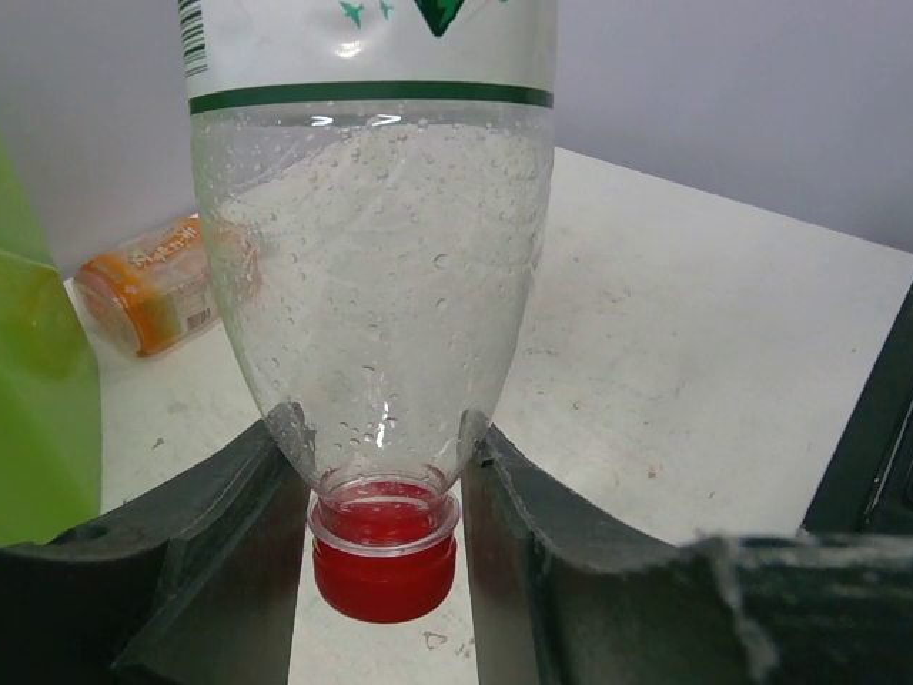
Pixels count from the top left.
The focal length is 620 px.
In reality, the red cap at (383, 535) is 28 millimetres wide.
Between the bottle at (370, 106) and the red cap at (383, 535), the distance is 74 millimetres.
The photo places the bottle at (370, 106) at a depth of 88 millimetres.
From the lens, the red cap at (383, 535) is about 114 millimetres away.
